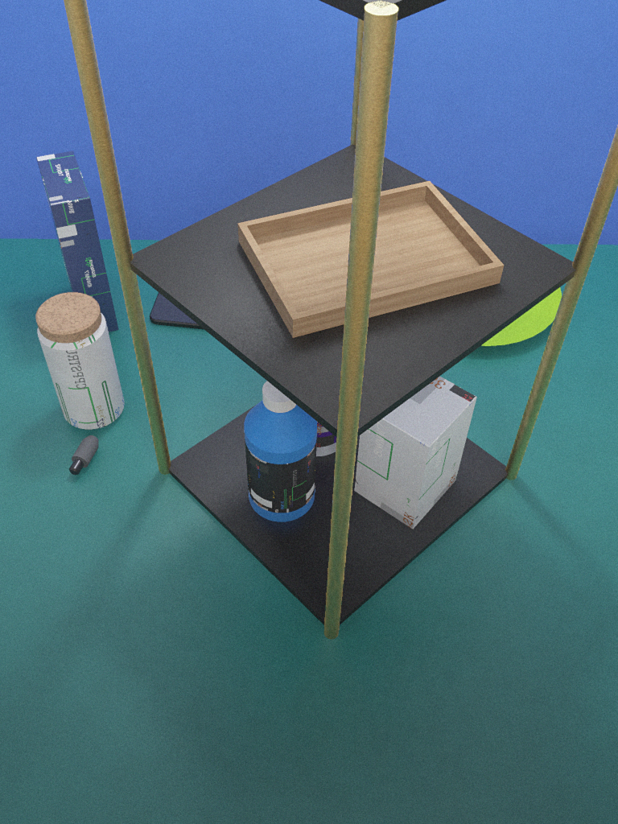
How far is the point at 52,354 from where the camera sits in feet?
2.54

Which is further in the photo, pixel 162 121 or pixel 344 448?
pixel 162 121

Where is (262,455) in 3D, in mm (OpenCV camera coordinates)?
(-40, 38, 705)

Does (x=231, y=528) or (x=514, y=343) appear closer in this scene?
(x=231, y=528)

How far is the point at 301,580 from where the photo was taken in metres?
0.73

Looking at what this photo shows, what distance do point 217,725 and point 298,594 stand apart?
0.13 meters

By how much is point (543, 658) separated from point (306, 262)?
393 mm

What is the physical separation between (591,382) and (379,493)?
0.31 metres

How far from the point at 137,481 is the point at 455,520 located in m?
0.32

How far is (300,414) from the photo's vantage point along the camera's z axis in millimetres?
699

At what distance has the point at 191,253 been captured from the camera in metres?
0.63

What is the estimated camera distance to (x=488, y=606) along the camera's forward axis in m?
0.73

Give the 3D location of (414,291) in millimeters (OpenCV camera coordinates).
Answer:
(76, -87, 582)

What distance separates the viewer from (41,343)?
776 millimetres

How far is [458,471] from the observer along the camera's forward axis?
82.0 cm

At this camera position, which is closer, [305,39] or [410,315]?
[410,315]

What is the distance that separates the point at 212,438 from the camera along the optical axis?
33.22 inches
